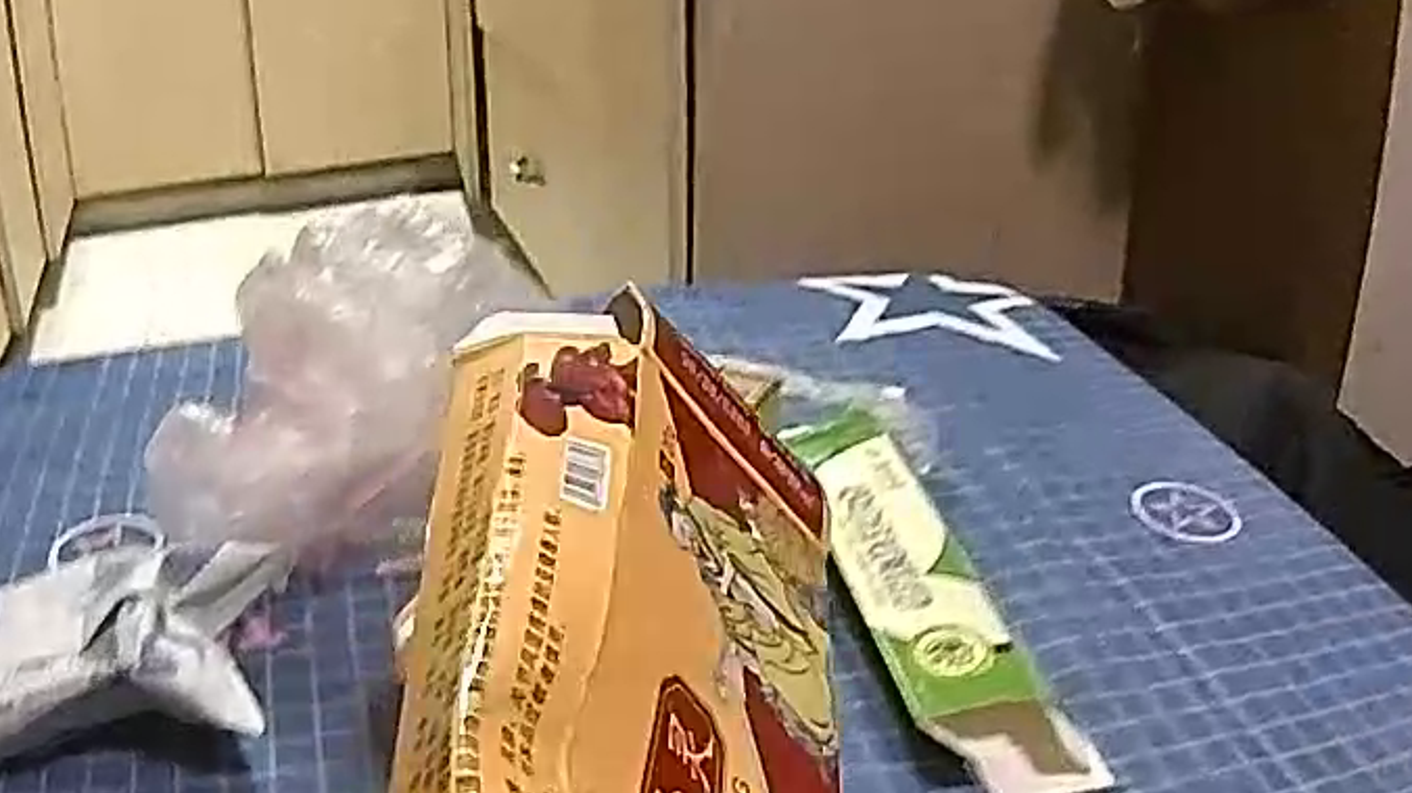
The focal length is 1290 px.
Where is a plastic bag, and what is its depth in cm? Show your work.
Position in the image: (322, 451)
Endpoints: (259, 541), (431, 203)
Size in the image = √((431 - 259)² + (541 - 203)²) = 379 px
Real size ≈ 11.2 cm
Depth = focal length × real size / size in the image = 1290 × 11.2 / 379 = 38.1 cm
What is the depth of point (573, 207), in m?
1.58
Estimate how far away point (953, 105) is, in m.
1.14
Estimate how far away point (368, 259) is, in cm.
36.5
